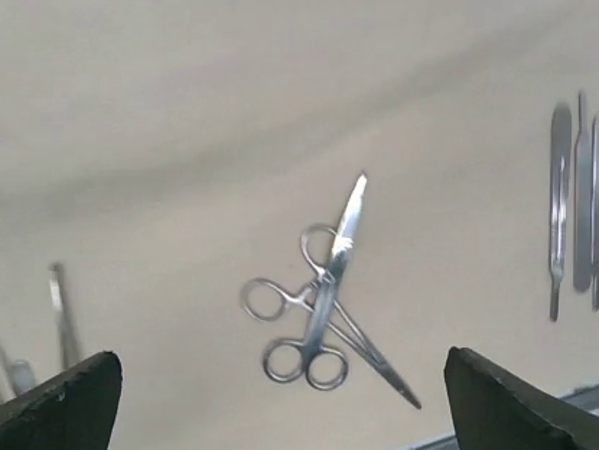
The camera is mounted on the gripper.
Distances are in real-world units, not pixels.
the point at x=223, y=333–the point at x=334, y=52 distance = 170 millimeters.
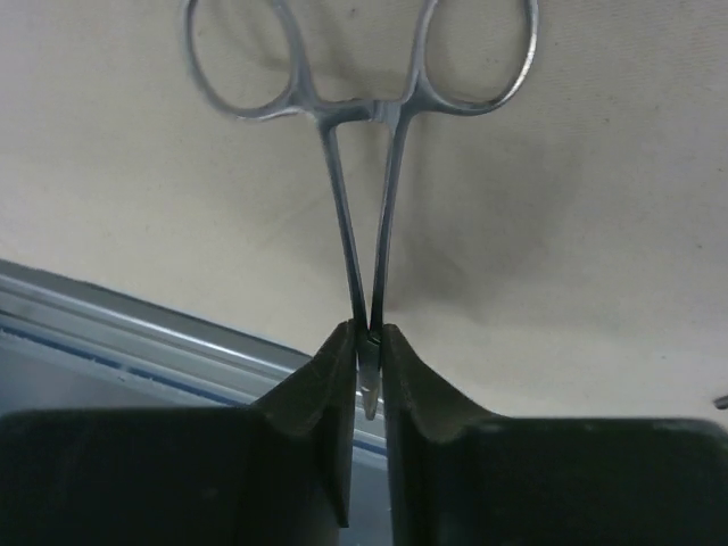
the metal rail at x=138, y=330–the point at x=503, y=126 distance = 210 millimeters.
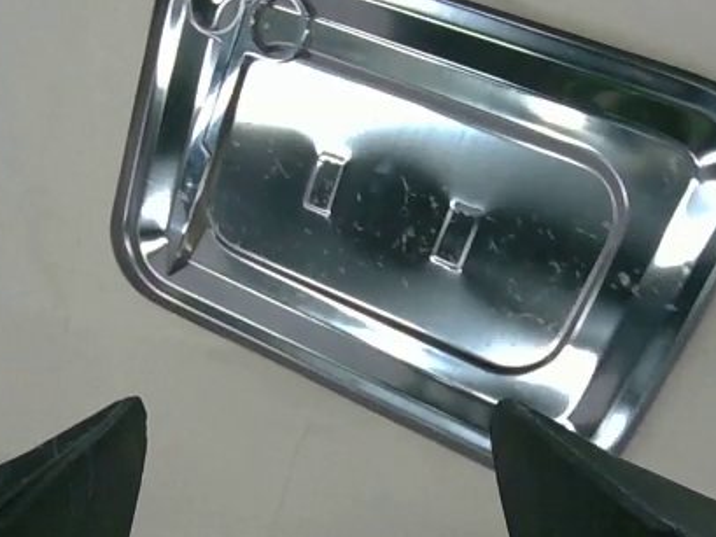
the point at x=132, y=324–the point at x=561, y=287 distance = 208 millimeters.
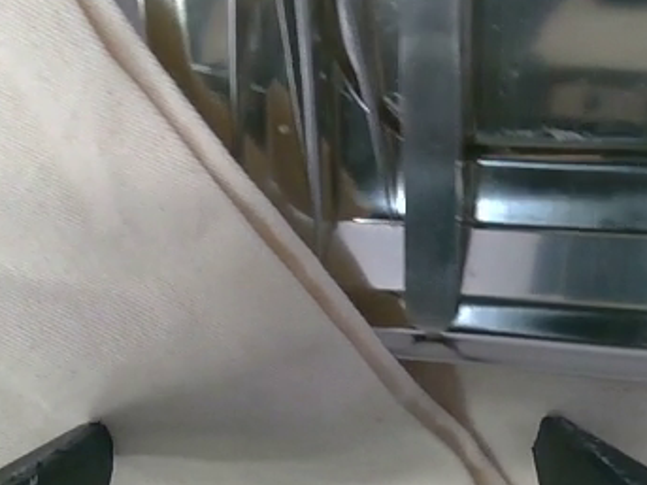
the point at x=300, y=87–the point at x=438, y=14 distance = 28 millimeters.
